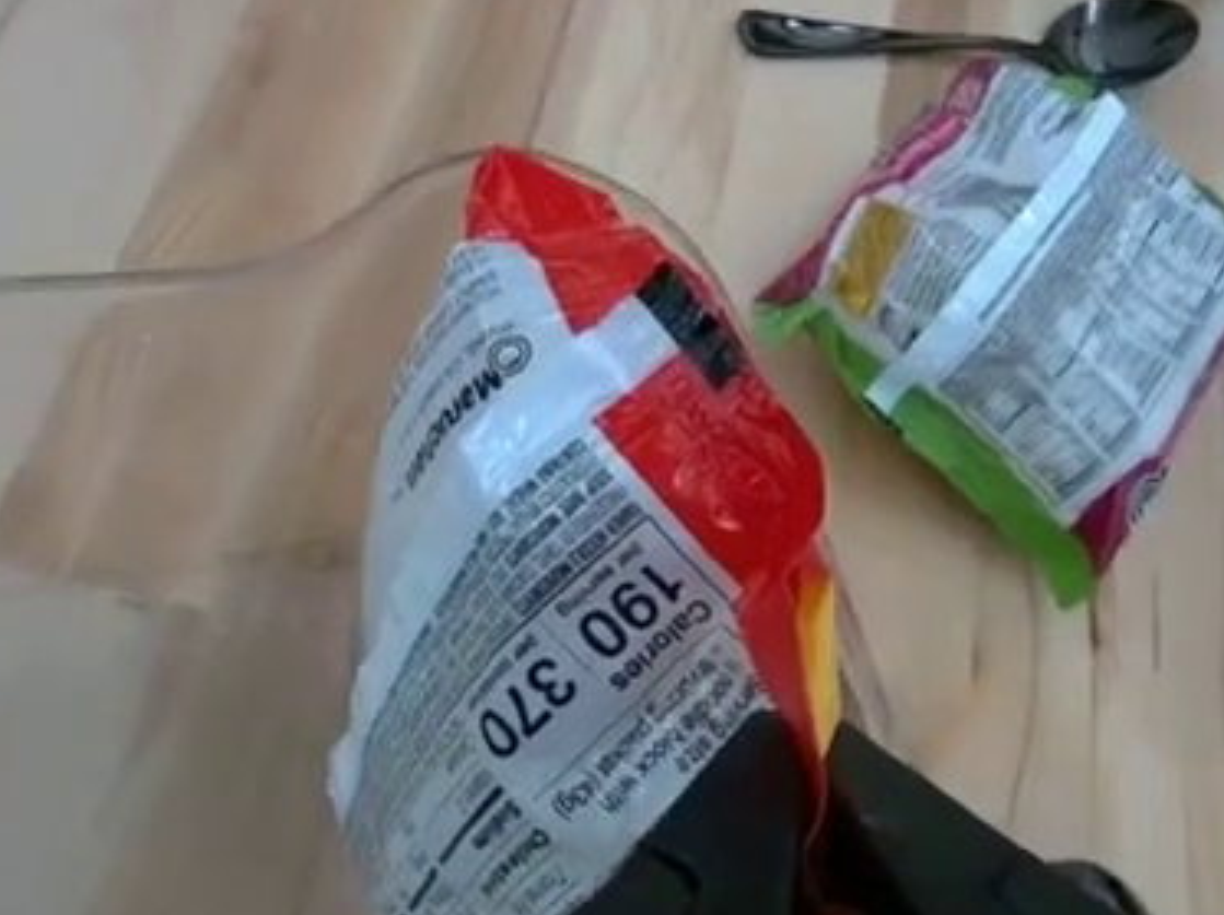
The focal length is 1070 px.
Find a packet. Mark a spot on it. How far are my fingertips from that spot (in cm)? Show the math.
Where the fingertips would meet: pixel (805, 760), depth ≈ 10.9 cm
Packet: pixel (1018, 290), depth ≈ 25.7 cm
Forward = object depth − fingertip depth = 25.7 − 10.9 = 14.8 cm
Right of the fingertips ≈ 6.6 cm
Down from the fingertips ≈ -8.8 cm
Distance = √(forward² + right² + down²) = √(14.8² + 6.6² + (-8.8)²) = 18.4 cm
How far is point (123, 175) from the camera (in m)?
0.243
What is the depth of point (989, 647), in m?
0.274
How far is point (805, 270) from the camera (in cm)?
26.0
